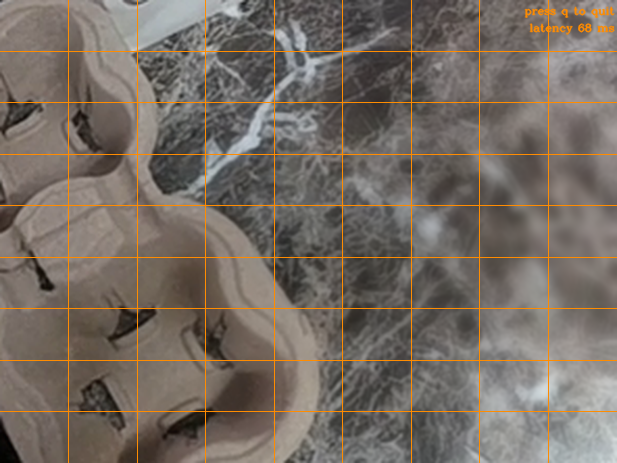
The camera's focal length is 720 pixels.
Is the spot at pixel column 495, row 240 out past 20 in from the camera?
No

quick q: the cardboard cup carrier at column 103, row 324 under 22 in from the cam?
Yes

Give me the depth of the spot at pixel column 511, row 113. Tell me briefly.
The spot at pixel column 511, row 113 sits about 12.2 in away.

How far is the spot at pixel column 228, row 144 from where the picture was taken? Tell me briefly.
Roughly 11.8 in from the viewpoint.

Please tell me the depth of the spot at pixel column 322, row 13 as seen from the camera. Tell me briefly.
That's 12.7 in.

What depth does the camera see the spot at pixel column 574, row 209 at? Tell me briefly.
It's about 11.6 in away.

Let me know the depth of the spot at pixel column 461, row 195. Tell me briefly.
It's about 11.7 in away.

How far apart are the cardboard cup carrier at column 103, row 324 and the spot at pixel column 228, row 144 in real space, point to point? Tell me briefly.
Roughly 3.6 in.

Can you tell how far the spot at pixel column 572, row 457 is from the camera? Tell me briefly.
I'd estimate 10.4 in.

